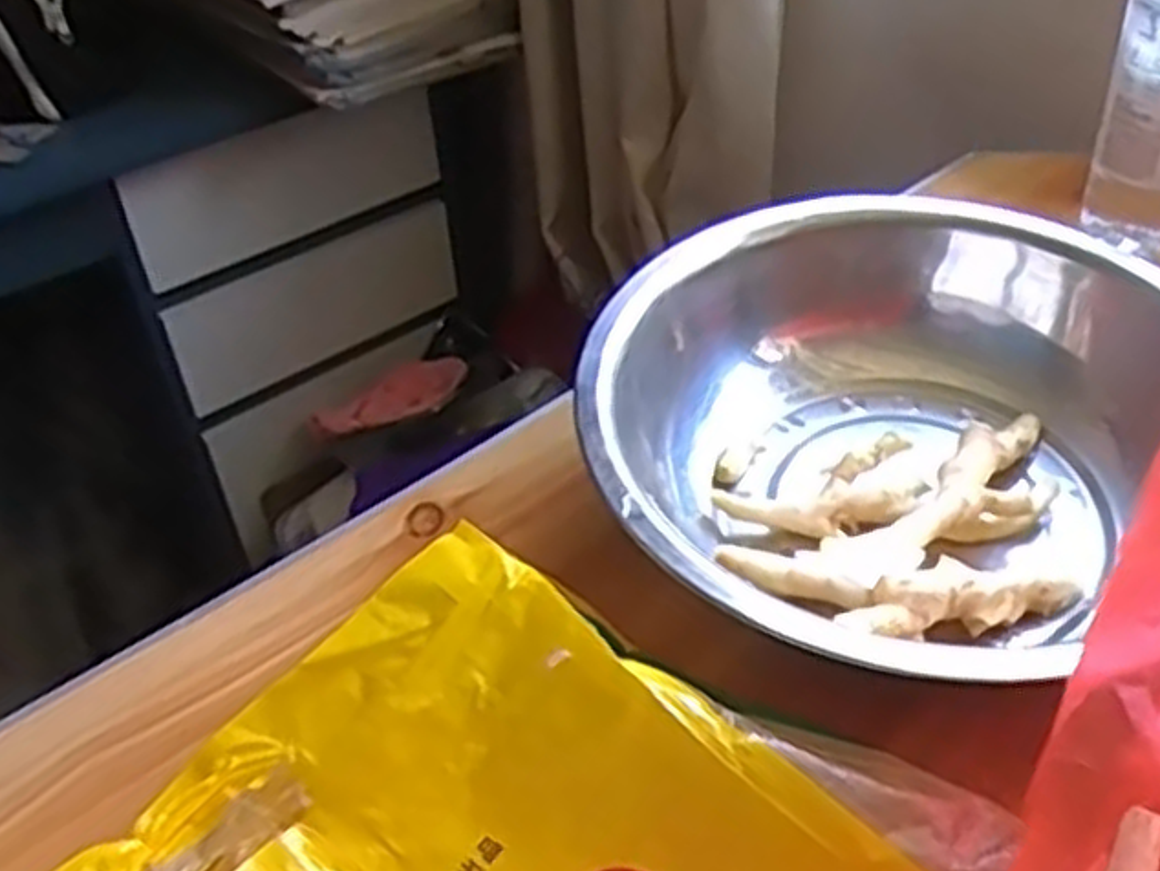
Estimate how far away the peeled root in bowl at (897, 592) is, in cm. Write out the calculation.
Edges: (732, 572), (1079, 588)
Actual span ≈ 14.9 cm
Span in pixels = √((1079 − 732)² + (588 − 572)²) = 347 px
Focal length ≈ 1180 px
Depth = focal length × actual span ÷ span in pixels = 1180 × 14.9 ÷ 347 = 50.7 cm
